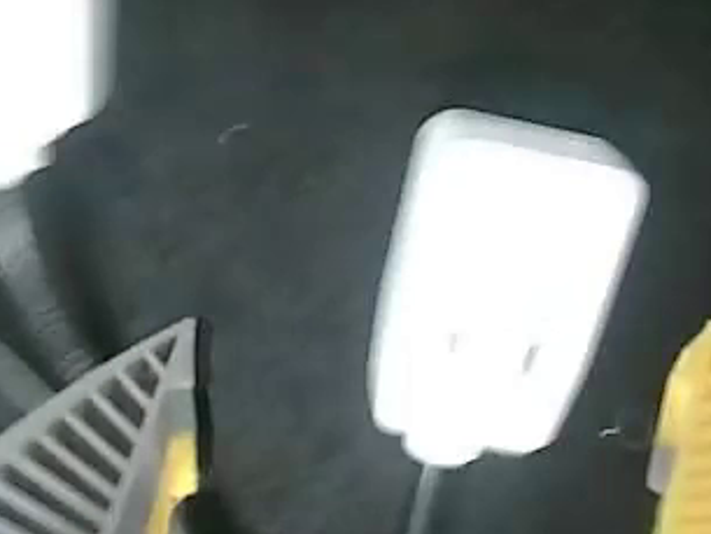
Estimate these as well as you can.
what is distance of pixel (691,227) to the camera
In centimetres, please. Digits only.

17.8

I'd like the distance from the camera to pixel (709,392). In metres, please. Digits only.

0.114

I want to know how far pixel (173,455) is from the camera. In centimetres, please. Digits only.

11.1

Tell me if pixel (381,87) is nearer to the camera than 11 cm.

Nope

